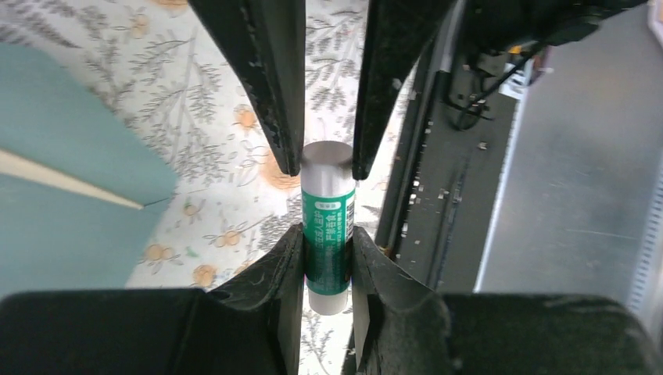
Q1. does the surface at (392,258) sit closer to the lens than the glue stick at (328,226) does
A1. No

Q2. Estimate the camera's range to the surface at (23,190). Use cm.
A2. Around 23.2cm

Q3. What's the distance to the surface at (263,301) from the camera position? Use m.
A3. Around 0.068m

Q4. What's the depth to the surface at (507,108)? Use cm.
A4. Around 39.6cm

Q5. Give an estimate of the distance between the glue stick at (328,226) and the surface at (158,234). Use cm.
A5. Around 20.5cm

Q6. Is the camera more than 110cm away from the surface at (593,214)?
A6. No

